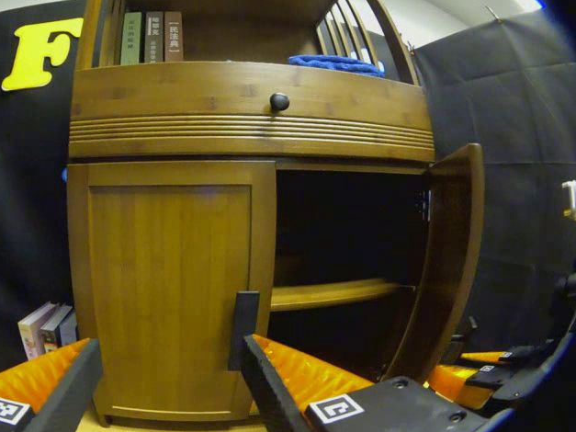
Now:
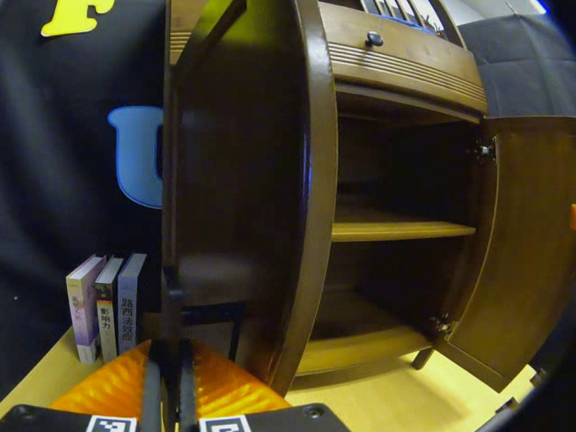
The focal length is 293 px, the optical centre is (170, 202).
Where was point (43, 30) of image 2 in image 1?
[3, 84]
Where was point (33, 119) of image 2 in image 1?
out of view
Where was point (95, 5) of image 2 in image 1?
[50, 57]
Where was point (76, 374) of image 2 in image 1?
hidden
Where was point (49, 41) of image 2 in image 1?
[8, 96]
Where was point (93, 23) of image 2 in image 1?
[48, 77]
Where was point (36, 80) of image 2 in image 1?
out of view
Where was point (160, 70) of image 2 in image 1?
hidden
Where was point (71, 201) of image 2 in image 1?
[32, 250]
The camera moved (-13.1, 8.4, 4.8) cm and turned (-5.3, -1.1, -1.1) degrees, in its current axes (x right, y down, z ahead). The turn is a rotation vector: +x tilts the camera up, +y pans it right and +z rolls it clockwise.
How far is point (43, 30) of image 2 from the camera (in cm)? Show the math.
Match in image 1: (3, 84)
Lens distortion: too large to triangulate
Depth by eye ≈ 71.2 cm
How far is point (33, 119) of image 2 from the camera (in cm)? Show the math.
Match in image 1: out of view, so can't triangulate
Depth by eye ≈ 75.2 cm
